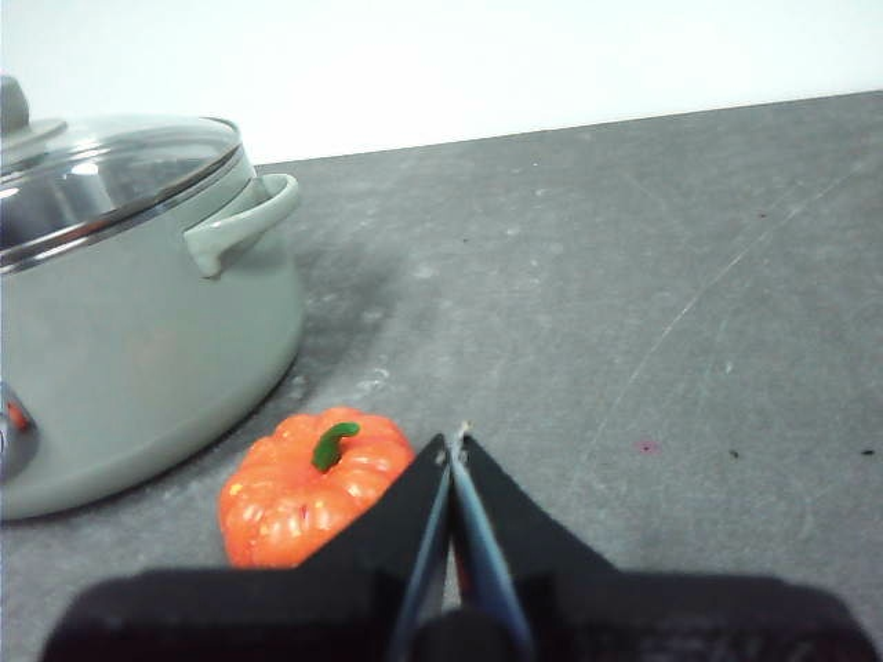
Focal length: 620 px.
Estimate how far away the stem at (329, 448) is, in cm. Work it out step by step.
Actual size ≈ 2.1 cm
Edges: (316, 468), (347, 422)
Apparent size = √((347 − 316)² + (468 − 422)²) = 55 px
Depth = focal length × actual size ÷ apparent size = 620 × 2.1 ÷ 55 = 23.7 cm
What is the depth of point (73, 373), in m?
0.265
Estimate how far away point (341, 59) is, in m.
0.748
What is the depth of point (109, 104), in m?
0.826
